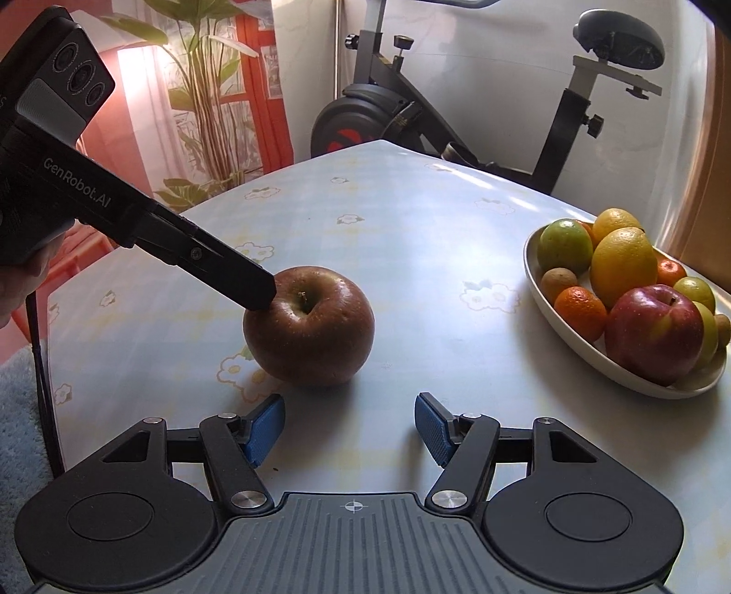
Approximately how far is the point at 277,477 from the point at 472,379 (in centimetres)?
11.6

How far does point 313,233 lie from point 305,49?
111.5 cm

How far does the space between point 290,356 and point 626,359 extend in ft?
0.592

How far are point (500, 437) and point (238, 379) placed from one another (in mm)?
153

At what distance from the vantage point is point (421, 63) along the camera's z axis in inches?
35.93

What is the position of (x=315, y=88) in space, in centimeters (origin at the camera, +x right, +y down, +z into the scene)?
(-13.3, -87.8, 107.7)

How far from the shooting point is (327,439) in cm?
16.3

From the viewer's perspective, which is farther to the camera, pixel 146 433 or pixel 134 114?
pixel 134 114

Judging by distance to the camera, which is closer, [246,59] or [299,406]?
[299,406]

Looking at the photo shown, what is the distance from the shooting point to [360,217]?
331mm

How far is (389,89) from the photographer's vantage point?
789mm

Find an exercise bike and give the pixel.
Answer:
(410, 119)

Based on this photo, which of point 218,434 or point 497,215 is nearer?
point 218,434

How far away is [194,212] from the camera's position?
390mm

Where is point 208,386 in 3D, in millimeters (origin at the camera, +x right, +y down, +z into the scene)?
(-85, 40, 190)

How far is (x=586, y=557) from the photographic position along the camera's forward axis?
0.110ft

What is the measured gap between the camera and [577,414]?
0.511 ft

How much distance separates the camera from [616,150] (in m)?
0.652
